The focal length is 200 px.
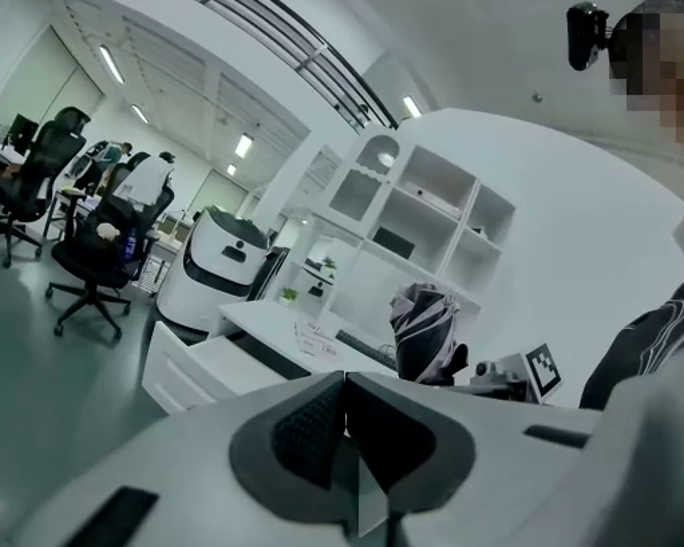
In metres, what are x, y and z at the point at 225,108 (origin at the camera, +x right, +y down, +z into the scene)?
(-1.885, -2.697, 2.470)

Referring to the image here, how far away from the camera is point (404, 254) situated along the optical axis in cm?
96.5

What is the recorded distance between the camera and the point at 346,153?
7.672 feet

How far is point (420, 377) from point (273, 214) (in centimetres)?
221.4

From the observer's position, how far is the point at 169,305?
108.3 centimetres

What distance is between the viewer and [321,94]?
207.7cm

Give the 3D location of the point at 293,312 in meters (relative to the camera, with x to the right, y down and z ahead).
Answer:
(-0.249, 0.201, 1.015)

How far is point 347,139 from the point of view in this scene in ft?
7.506

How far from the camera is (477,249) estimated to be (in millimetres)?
1030

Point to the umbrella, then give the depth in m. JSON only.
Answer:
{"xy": [427, 328], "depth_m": 0.208}

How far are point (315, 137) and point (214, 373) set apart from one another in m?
2.483

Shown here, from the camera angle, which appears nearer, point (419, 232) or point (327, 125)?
point (419, 232)

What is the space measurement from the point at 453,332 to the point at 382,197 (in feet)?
2.859

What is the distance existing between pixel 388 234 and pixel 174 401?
103.4 centimetres

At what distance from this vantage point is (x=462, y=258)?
114.7 cm

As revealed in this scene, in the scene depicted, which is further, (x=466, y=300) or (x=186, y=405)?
(x=466, y=300)

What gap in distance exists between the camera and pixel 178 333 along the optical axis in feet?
3.576

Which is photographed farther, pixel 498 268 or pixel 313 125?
pixel 313 125
